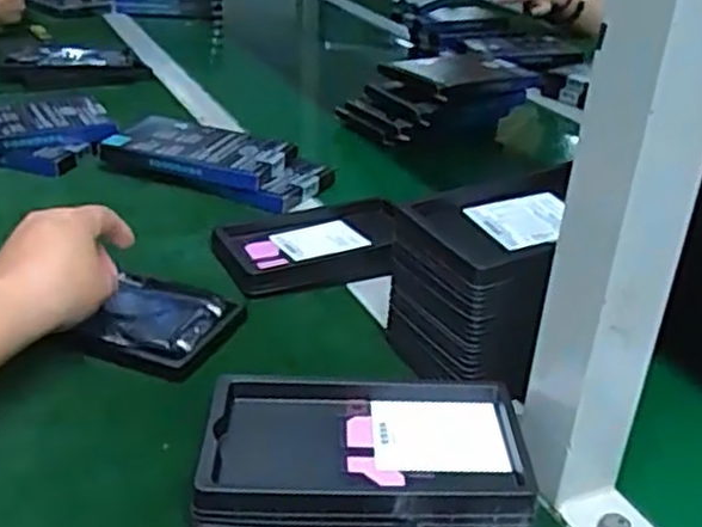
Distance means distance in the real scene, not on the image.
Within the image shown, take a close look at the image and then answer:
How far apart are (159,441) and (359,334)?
167 mm

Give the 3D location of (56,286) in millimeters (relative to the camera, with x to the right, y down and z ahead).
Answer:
(-163, 13, 456)

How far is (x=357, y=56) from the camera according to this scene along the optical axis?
1800 mm

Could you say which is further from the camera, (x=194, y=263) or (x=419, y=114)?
(x=419, y=114)

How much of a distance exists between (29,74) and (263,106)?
1.932 feet

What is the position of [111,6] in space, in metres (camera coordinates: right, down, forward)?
(-0.426, -0.456, 1.472)

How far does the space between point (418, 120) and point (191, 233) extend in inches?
12.29

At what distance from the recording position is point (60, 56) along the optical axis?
3.591ft

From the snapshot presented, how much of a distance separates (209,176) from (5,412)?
0.337 meters

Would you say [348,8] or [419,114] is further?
[348,8]

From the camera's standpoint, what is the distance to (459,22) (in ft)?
4.410

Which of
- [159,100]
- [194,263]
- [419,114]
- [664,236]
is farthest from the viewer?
[159,100]

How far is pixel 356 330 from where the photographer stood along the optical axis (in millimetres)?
573

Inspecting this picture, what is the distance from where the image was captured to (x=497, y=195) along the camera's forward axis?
1.822 feet

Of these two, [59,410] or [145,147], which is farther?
[145,147]

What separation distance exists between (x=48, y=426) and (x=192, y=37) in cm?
119.6

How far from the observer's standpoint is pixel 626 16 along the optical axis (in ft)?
1.128

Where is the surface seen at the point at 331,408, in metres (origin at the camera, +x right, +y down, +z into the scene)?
(-0.011, 0.079, 0.450)

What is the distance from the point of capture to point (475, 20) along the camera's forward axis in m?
1.374

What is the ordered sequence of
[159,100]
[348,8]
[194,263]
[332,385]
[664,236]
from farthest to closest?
[348,8], [159,100], [194,263], [332,385], [664,236]

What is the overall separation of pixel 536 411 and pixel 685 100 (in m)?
0.189

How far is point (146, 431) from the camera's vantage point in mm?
467

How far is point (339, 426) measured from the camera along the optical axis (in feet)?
1.433
